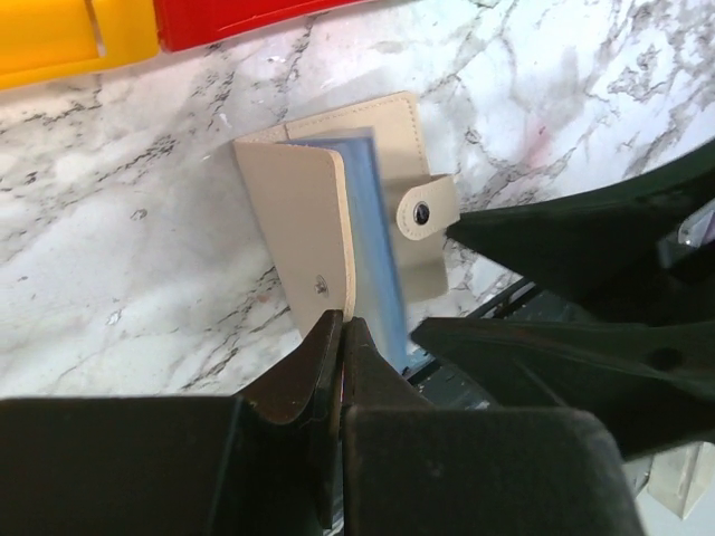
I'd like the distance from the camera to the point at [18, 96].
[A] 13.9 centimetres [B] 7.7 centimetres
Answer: [A] 13.9 centimetres
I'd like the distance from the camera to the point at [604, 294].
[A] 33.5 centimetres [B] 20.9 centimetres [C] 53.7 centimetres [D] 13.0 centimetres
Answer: [B] 20.9 centimetres
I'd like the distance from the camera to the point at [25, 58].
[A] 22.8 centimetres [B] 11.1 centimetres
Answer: [B] 11.1 centimetres
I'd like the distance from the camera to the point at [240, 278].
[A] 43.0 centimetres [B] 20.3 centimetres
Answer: [B] 20.3 centimetres
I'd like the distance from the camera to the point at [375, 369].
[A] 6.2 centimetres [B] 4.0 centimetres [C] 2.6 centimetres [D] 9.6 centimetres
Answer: [D] 9.6 centimetres
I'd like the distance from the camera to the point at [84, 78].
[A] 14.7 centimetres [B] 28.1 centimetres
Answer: [A] 14.7 centimetres
